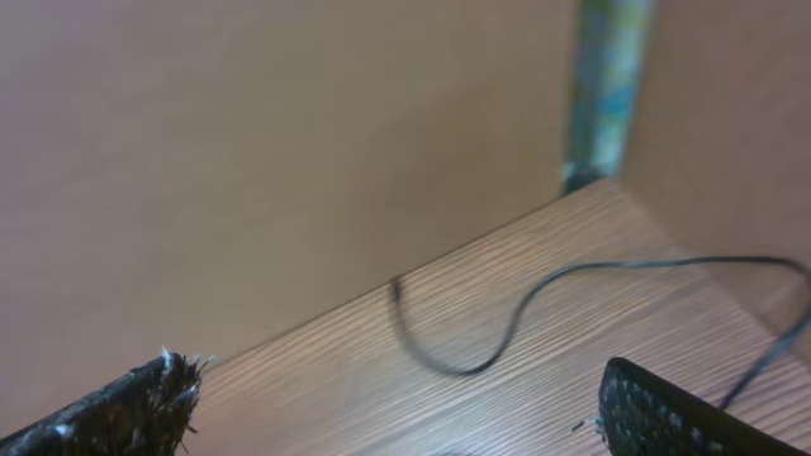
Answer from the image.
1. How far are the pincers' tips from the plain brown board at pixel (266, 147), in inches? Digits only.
10.9
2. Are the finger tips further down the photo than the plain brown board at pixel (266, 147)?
yes
